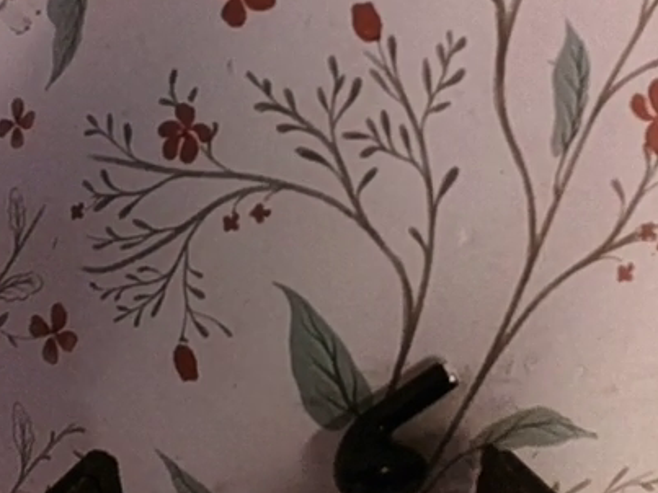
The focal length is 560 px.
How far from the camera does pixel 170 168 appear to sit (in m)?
0.118

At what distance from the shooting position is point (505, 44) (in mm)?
107

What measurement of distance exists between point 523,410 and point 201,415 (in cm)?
6.8

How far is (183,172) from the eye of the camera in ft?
0.385

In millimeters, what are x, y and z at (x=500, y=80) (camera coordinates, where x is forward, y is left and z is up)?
(107, -35, 33)

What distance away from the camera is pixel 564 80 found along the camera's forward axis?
105 millimetres

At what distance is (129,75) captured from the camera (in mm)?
120

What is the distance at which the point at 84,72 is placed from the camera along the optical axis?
122 mm

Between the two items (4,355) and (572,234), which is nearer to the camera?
(572,234)

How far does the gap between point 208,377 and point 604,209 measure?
3.52 inches

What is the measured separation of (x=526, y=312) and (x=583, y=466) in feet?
0.118

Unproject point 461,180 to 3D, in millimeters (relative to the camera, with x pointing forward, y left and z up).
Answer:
(108, -26, 13)

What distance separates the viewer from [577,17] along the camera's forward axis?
104mm

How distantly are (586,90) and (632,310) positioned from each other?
4.6 cm

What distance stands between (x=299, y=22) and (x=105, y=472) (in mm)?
99

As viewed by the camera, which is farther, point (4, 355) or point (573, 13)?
point (4, 355)

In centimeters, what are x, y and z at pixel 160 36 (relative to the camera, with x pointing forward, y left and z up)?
(11.9, 3.9, 4.9)

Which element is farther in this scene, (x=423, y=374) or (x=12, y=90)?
(x=12, y=90)

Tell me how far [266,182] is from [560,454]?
0.275 feet

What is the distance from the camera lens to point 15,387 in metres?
0.125

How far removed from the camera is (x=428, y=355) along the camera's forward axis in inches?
4.28
